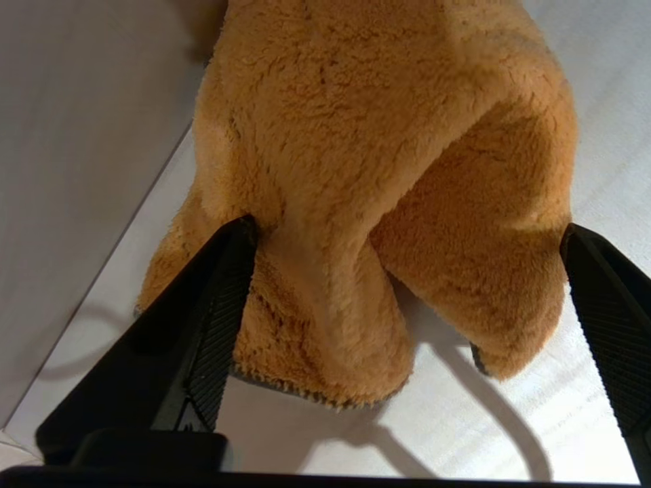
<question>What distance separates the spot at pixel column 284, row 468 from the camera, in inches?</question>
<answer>7.7 inches</answer>
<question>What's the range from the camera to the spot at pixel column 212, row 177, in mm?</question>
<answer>120 millimeters</answer>
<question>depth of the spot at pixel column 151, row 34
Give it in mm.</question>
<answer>139 millimeters</answer>
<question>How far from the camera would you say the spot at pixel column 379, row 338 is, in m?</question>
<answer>0.117 meters</answer>
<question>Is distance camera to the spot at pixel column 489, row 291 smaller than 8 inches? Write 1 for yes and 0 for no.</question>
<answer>1</answer>
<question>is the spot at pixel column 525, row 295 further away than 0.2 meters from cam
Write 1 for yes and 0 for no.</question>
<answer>0</answer>
